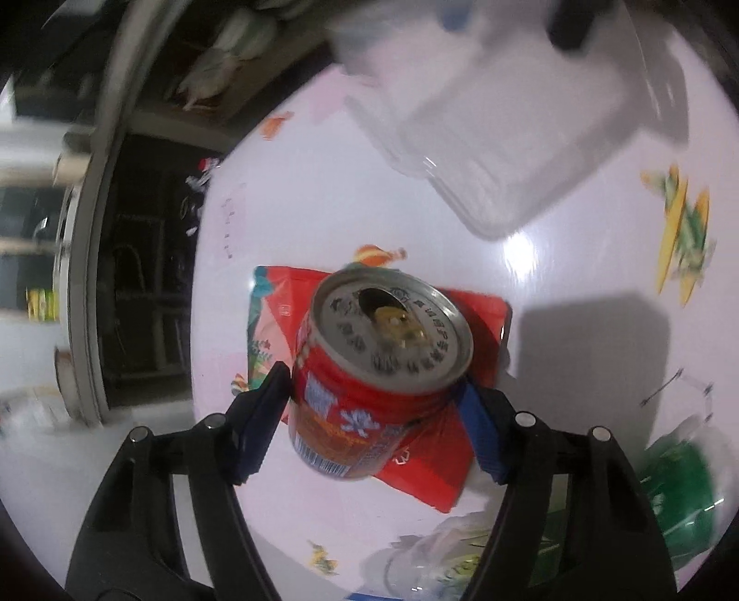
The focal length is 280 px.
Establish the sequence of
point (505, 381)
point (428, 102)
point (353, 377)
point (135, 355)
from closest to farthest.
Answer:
point (353, 377) < point (505, 381) < point (428, 102) < point (135, 355)

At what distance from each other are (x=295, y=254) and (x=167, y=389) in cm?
116.5

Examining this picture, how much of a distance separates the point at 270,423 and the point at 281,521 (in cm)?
28.3

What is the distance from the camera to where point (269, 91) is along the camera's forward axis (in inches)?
33.94

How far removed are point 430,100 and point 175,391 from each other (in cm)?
127.8

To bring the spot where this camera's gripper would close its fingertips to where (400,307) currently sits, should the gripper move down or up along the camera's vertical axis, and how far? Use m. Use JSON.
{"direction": "up", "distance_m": 0.030}

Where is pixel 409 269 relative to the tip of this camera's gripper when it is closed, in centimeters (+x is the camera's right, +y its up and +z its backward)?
(2.2, 4.8, -2.8)

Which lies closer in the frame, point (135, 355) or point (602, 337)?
point (602, 337)

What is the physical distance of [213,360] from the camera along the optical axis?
31.9 cm

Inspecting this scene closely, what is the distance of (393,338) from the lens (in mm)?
91

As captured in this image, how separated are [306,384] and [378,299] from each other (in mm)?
39

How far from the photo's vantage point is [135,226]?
912 mm

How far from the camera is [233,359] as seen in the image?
0.930 feet

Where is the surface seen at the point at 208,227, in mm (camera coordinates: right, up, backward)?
(-225, 92, -340)

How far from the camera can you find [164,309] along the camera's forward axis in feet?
3.667

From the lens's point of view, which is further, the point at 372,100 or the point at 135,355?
the point at 135,355

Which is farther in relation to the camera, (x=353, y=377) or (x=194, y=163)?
(x=194, y=163)

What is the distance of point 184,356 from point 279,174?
4.666 feet

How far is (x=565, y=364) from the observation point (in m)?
0.107

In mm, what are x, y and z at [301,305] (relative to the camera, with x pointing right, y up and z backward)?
(-49, -8, -199)

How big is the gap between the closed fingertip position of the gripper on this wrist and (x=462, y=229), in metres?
0.084

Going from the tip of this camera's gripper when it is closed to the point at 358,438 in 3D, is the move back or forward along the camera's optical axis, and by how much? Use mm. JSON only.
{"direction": "back", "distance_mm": 42}

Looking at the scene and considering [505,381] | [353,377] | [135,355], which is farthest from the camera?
[135,355]

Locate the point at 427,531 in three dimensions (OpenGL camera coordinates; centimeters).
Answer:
(3.9, -16.3, -14.1)

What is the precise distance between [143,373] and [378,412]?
150.3 centimetres

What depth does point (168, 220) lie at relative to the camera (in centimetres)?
106.0

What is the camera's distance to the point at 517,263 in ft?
0.403
